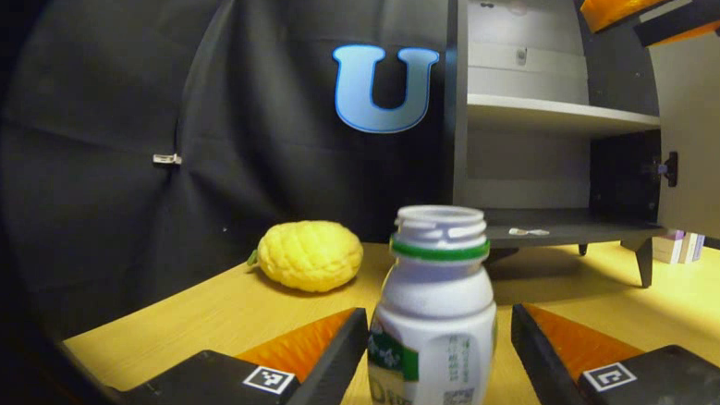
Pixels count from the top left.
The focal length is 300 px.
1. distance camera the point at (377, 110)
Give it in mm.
~797 millimetres
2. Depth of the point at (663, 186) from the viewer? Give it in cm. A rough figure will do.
~27 centimetres
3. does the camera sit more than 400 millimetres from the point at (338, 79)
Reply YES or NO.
YES
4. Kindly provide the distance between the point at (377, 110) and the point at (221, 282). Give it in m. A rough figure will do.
~0.63 metres
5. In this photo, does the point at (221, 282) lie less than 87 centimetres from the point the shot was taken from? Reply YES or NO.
YES
